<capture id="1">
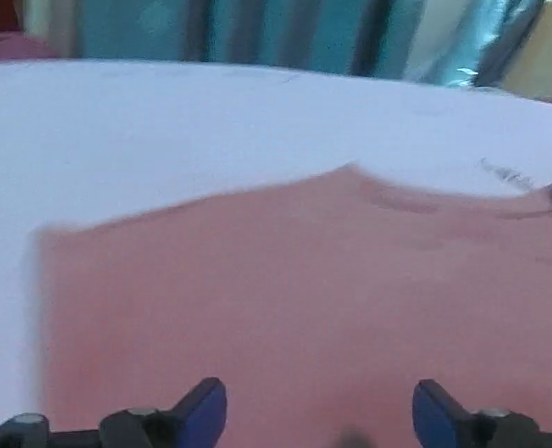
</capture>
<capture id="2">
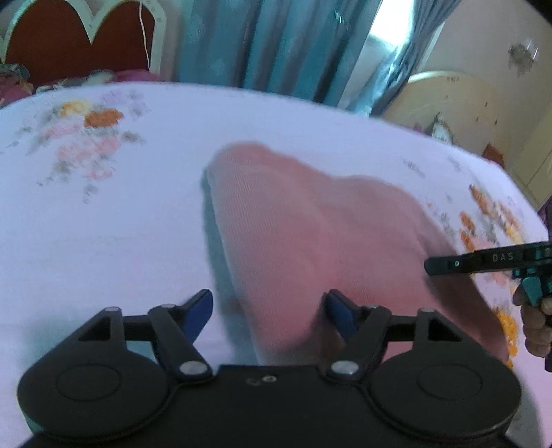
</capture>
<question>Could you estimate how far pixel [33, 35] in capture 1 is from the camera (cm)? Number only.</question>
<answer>117.4</answer>
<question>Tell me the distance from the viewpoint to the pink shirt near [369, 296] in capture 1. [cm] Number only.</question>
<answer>23.6</answer>
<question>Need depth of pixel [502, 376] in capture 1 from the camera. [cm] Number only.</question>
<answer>20.5</answer>
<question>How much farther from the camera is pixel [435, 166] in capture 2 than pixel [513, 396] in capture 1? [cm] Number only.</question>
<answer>25.2</answer>
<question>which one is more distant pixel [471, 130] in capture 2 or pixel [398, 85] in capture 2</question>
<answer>pixel [471, 130] in capture 2</answer>
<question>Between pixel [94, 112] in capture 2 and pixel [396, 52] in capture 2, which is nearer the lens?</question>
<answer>pixel [94, 112] in capture 2</answer>
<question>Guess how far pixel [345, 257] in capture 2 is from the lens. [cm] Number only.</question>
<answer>18.5</answer>
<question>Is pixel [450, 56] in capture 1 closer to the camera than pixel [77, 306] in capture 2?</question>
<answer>nope</answer>
